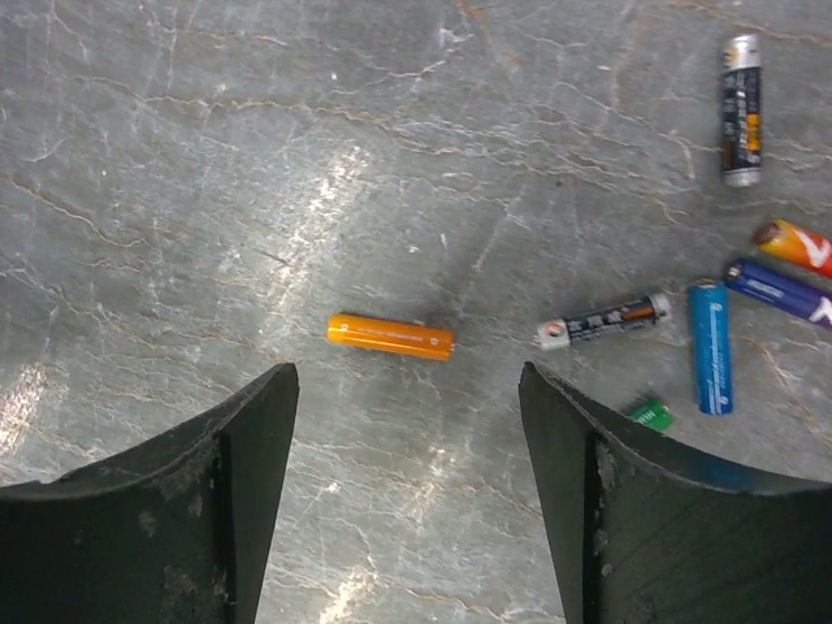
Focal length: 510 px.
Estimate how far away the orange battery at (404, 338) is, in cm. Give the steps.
Real span ≈ 4.3 cm
Edges: (327, 327), (453, 346)
Span in the image = √((453 - 327)² + (346 - 327)²) = 127 px
Distance from the camera = focal length · real span / span in the image = 510 · 4.3 / 127 = 17.3 cm
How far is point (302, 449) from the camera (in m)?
0.195
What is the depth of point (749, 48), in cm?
14.5
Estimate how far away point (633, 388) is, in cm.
17.5
